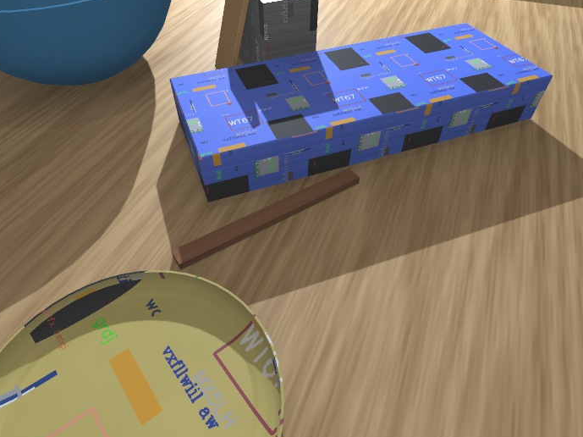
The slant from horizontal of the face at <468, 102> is 90 deg.
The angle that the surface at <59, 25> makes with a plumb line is 8 deg.
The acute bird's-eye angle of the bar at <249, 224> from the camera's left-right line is 34 deg.
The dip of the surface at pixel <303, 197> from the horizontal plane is 0 deg.
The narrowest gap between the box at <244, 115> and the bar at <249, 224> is 0.007 m.
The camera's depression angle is 47 deg.
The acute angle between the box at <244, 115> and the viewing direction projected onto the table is 68 deg.
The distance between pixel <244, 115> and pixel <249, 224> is 0.073 m.
